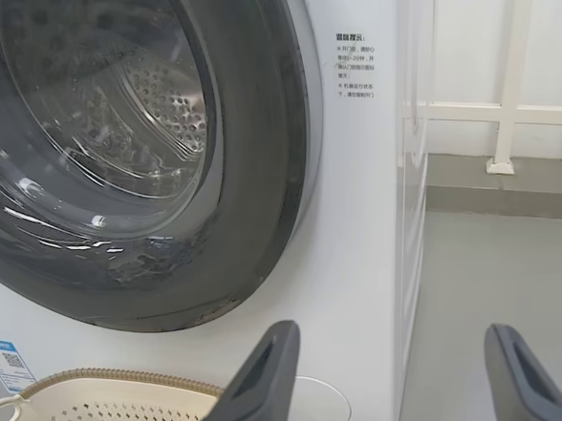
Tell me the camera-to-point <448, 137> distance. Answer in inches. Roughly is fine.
about 48 inches

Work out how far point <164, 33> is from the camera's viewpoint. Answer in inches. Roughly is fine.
about 18 inches

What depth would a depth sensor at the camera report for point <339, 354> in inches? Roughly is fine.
about 20 inches

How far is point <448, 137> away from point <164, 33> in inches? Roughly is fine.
about 37 inches

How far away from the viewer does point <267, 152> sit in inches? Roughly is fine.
about 15 inches

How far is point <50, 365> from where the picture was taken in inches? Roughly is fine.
about 26 inches

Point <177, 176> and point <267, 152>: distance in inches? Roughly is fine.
about 7 inches

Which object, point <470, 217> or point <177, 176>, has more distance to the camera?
point <470, 217>

